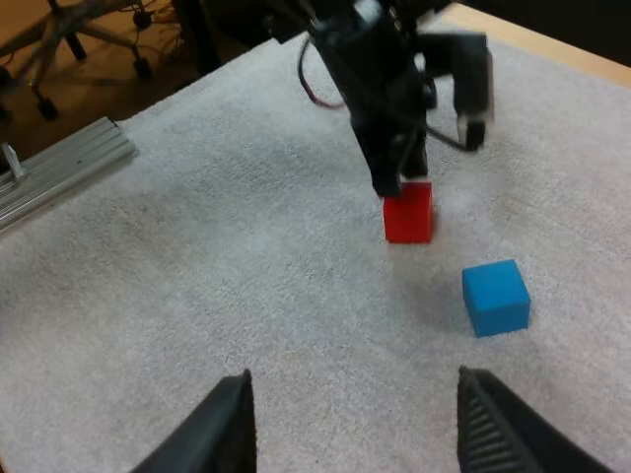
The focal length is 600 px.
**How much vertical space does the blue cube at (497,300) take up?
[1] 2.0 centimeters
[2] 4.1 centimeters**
2

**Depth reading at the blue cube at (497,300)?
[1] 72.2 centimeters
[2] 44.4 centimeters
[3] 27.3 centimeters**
2

